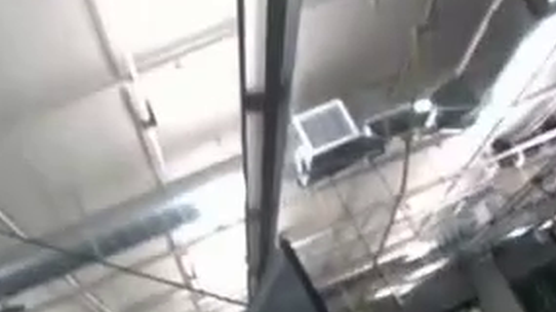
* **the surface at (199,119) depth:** 3.315 m
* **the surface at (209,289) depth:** 4.825 m
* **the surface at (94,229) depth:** 3.670 m
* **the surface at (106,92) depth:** 2.832 m
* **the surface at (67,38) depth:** 2.472 m
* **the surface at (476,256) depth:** 5.107 m
